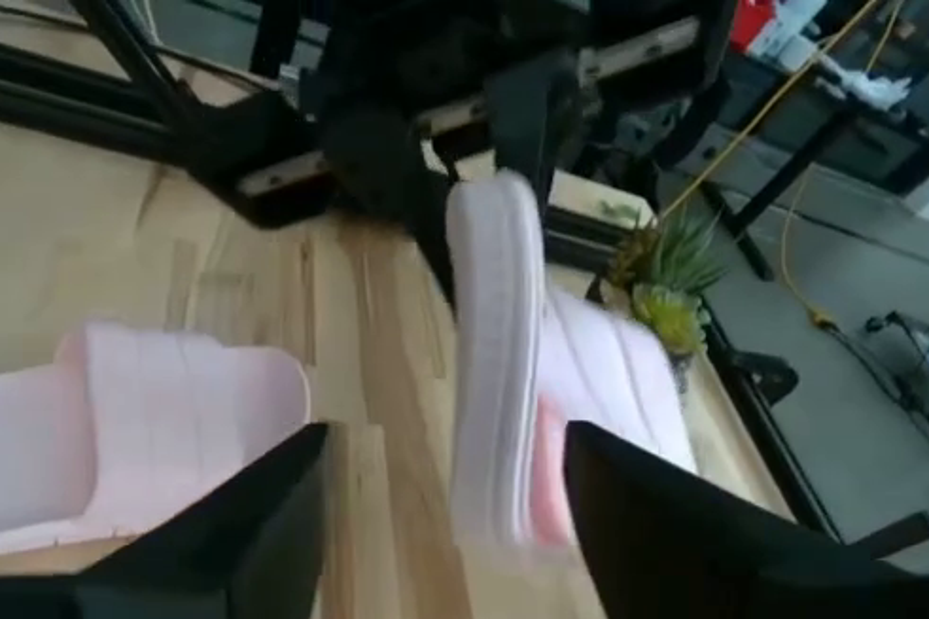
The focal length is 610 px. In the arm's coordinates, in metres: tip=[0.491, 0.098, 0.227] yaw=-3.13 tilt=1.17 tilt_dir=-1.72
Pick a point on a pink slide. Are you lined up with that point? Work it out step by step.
Pink slide: at (59, 453)
Spot straight below the gripper: below the picture
Offset right in the picture: about -0.109 m
Offset up in the picture: about 0.103 m
Picture right, in the arm's axes = (cos(yaw), sin(yaw)) = (cos(-3.13), sin(-3.13)) = (-1.000, -0.012)
Picture up, in the arm's axes = (-sin(yaw), cos(yaw)) = (0.012, -1.000)
Move = offset right * picture right + offset up * picture up = -0.109 * (-1.000, -0.012) + 0.103 * (0.012, -1.000) = (0.110, -0.102) m
New position = tip + move = (0.491, 0.098) + (0.110, -0.102) = (0.601, -0.004) m
Length of the move = sqrt(0.110^2 + (-0.102)^2) = 0.150 m
Lined up (within 0.02 m)? 0.150 >= 0.02, so no
